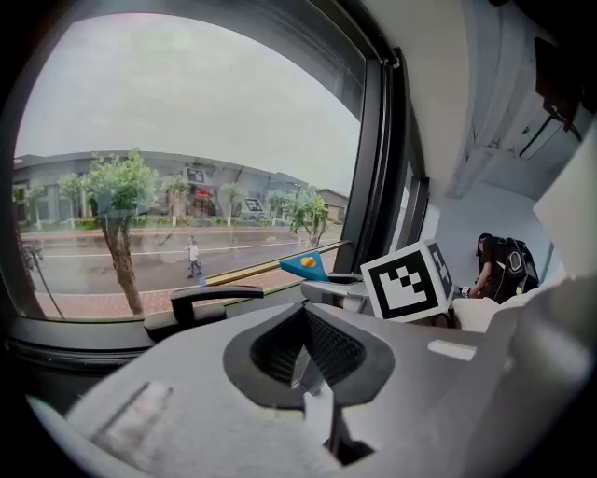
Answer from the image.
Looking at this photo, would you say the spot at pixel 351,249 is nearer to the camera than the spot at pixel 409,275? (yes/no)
No
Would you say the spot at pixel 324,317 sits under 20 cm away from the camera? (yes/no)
Yes
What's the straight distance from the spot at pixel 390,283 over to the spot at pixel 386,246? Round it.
Approx. 29 cm
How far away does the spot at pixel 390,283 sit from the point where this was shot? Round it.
Approx. 11 cm
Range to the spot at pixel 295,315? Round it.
Approx. 9 cm
